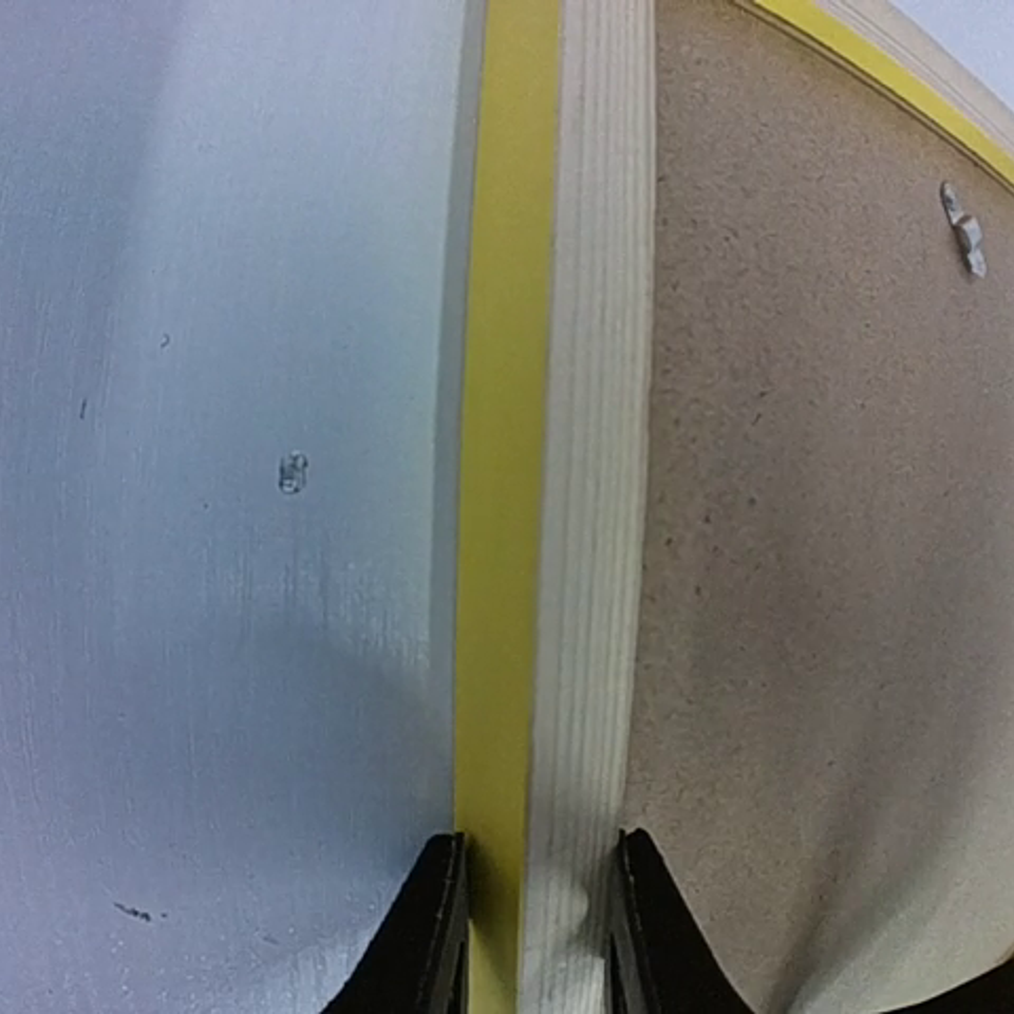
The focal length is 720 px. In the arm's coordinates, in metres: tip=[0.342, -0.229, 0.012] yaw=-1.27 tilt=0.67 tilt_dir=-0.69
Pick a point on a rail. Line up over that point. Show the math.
Rail: pixel (558, 423)
Spot straight below the gripper: (535, 865)
Error right in the image ≈ -0.001 m
Error up in the image ≈ 0.061 m
Image right, in the arm's axes = (cos(yaw), sin(yaw)) = (cos(-1.27), sin(-1.27)) = (0.296, -0.955)
Image up, in the arm's axes = (-sin(yaw), cos(yaw)) = (0.955, 0.296)
Move = error right × image right + error up × image up = -0.001 × (0.296, -0.955) + 0.061 × (0.955, 0.296) = (0.058, 0.019) m
Goal = tip + move = (0.342, -0.229) + (0.058, 0.019) = (0.400, -0.210) m
Length of the move = √(0.058² + 0.019²) = 0.061 m
Lined up to begin with (within 0.02 m)? 0.061 ≥ 0.02, so no
